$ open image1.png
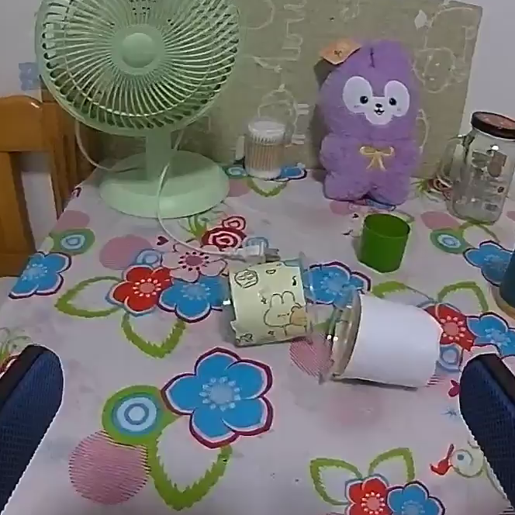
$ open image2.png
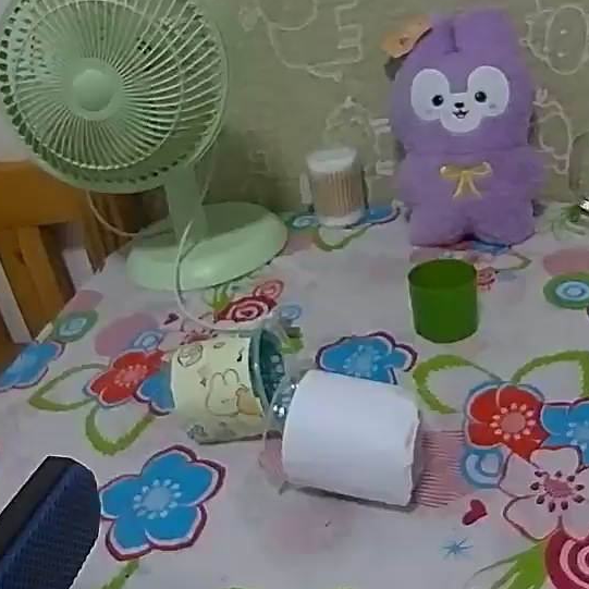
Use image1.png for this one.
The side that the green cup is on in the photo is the right.
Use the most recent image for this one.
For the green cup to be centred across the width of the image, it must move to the left.
